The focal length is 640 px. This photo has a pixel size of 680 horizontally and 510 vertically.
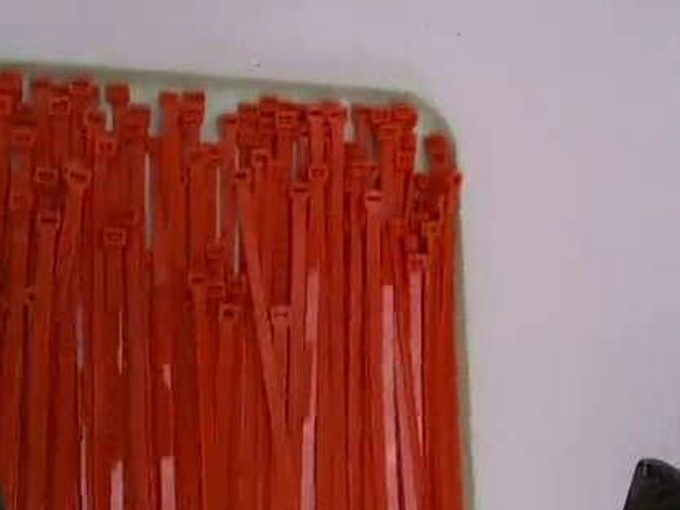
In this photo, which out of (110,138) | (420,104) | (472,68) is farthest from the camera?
(472,68)

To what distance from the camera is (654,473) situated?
8.9cm

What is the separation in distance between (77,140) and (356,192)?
0.406ft

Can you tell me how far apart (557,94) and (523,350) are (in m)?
0.14

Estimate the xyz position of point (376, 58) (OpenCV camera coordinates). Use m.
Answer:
(0.018, -0.098, 0.321)

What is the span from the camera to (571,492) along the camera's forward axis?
321 mm

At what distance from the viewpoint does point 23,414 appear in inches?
9.78

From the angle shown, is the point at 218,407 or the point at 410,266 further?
the point at 410,266

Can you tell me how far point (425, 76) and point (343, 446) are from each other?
0.19 m

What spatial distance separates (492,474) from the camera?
0.31 metres

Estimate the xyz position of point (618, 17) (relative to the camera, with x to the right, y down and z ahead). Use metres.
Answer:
(0.158, -0.135, 0.370)

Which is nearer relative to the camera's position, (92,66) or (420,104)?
(92,66)

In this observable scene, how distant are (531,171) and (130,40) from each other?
209 millimetres

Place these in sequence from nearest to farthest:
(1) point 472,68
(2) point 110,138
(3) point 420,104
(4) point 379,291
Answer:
(2) point 110,138
(4) point 379,291
(3) point 420,104
(1) point 472,68

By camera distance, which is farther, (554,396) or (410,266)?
(554,396)

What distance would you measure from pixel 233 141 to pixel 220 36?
53 millimetres

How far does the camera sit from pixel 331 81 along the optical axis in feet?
0.99

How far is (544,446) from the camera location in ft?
1.05

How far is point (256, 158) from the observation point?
288 mm

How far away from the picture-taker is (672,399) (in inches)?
13.63

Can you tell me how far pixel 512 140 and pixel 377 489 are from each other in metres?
0.19

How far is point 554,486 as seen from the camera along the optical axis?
1.046 ft

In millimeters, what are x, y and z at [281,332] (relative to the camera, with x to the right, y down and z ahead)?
(-26, 34, 279)
